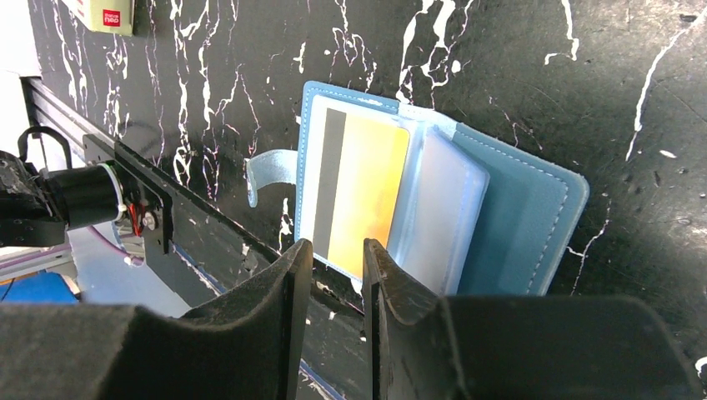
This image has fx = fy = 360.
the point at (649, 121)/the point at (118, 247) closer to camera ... The point at (649, 121).
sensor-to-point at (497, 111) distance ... 144mm.
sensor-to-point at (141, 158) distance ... 371mm.
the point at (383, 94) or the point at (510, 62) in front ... The point at (510, 62).
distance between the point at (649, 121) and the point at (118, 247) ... 538mm.
